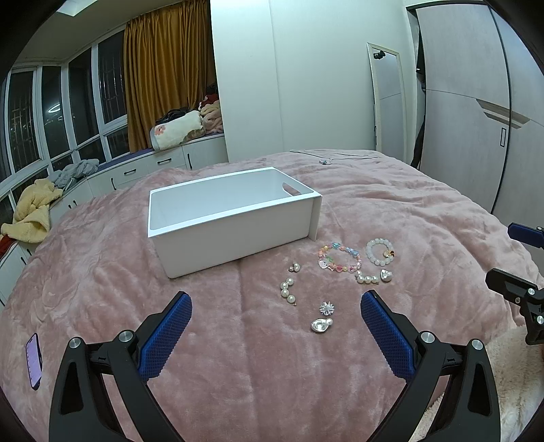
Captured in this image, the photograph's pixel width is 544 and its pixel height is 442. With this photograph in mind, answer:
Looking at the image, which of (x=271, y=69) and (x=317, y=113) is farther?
(x=317, y=113)

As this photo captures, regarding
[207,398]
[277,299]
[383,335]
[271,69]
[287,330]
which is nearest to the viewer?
[383,335]

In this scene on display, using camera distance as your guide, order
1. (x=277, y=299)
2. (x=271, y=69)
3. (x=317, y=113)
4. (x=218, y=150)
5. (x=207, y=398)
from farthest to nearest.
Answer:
(x=218, y=150) → (x=317, y=113) → (x=271, y=69) → (x=277, y=299) → (x=207, y=398)

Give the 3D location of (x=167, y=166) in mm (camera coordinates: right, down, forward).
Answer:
(-892, -569, 1522)

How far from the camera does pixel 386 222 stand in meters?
0.413

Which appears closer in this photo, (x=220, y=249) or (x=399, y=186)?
(x=220, y=249)

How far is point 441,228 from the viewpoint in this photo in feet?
1.191

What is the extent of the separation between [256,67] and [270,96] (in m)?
0.227

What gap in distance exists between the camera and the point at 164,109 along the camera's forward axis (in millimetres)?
1633

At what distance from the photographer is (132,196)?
1.765ft

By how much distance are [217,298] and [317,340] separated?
0.153 meters

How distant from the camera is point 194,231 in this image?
280 mm

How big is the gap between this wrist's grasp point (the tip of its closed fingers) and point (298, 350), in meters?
0.144

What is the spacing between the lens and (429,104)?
1.214 metres

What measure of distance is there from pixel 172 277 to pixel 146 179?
1.736 ft

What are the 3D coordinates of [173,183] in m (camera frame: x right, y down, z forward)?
(-0.356, -0.182, 0.664)

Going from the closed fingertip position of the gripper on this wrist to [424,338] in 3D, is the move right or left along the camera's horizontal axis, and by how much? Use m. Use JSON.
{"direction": "right", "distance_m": 0.059}

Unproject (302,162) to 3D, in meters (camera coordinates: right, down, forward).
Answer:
(0.106, -0.267, 0.733)

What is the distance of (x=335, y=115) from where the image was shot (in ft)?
4.366

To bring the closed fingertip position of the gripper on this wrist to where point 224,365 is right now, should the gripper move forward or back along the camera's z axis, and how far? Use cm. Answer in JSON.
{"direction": "forward", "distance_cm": 7.6}

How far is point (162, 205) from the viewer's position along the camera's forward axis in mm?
385

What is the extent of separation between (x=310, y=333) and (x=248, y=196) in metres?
0.336

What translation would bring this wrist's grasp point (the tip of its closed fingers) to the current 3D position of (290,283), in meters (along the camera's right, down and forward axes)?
(0.025, 0.039, 0.179)

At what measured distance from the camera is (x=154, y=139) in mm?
1338

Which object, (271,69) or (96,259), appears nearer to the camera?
(96,259)

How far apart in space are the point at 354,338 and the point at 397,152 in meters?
1.916

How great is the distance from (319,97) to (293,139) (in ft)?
1.244
